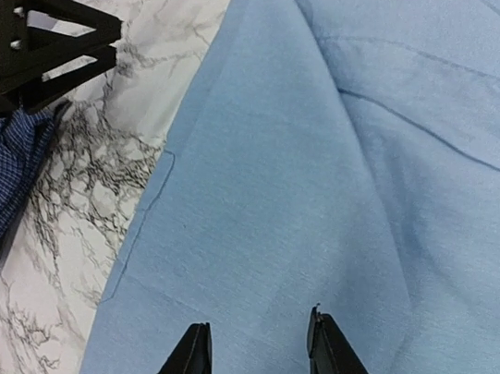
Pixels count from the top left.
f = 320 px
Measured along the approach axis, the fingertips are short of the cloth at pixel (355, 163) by 10.4 centimetres.
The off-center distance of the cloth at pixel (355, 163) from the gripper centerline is 6.2 centimetres to the right.
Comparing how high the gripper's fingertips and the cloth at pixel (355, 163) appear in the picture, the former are lower.
